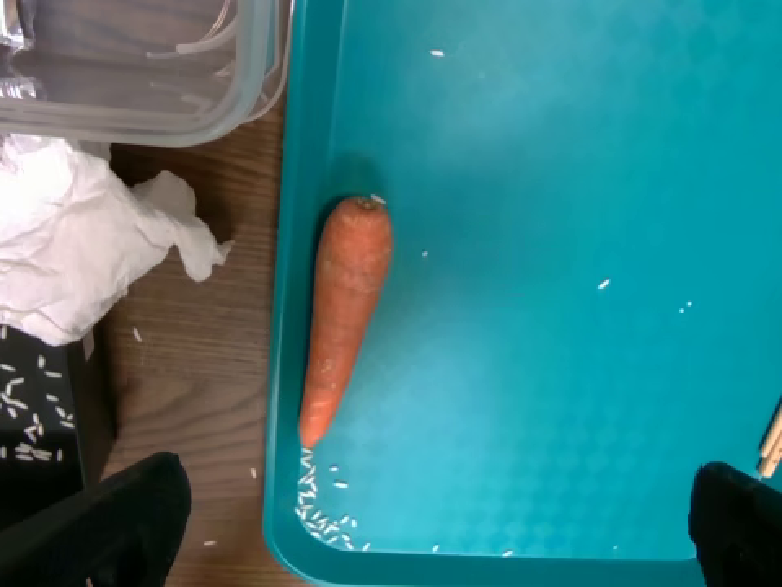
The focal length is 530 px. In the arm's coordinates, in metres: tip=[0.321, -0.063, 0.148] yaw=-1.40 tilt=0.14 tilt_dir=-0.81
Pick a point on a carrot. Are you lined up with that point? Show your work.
Carrot: pixel (354, 251)
Going straight down, the gripper lands at: (399, 243)
Gap right in the picture ~ -0.019 m
Gap up in the picture ~ 0.005 m
Picture right, in the arm's axes = (cos(yaw), sin(yaw)) = (cos(-1.40), sin(-1.40)) = (0.170, -0.985)
Picture up, in the arm's axes = (-sin(yaw), cos(yaw)) = (0.985, 0.170)
Move = gap right * picture right + gap up * picture up = -0.019 * (0.170, -0.985) + 0.005 * (0.985, 0.170) = (0.002, 0.020) m
Goal = tip + move = (0.321, -0.063) + (0.002, 0.020) = (0.323, -0.043) m
Length of the move = sqrt(0.002**2 + 0.020**2) = 0.02010 m
Lined up (within 0.02 m)? 0.02010 >= 0.02, so no
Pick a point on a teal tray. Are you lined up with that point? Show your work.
Teal tray: pixel (641, 144)
Going straight down, the gripper lands at: (399, 243)
Gap right in the picture ~ 0.106 m
Gap up in the picture ~ 0.043 m
Picture right, in the arm's axes = (cos(yaw), sin(yaw)) = (cos(-1.40), sin(-1.40)) = (0.170, -0.985)
Picture up, in the arm's axes = (-sin(yaw), cos(yaw)) = (0.985, 0.170)
Move = gap right * picture right + gap up * picture up = 0.106 * (0.170, -0.985) + 0.043 * (0.985, 0.170) = (0.060, -0.097) m
Goal = tip + move = (0.321, -0.063) + (0.060, -0.097) = (0.381, -0.160) m
Length of the move = sqrt(0.060**2 + (-0.097)**2) = 0.114 m
Lined up (within 0.02 m)? 0.114 >= 0.02, so no
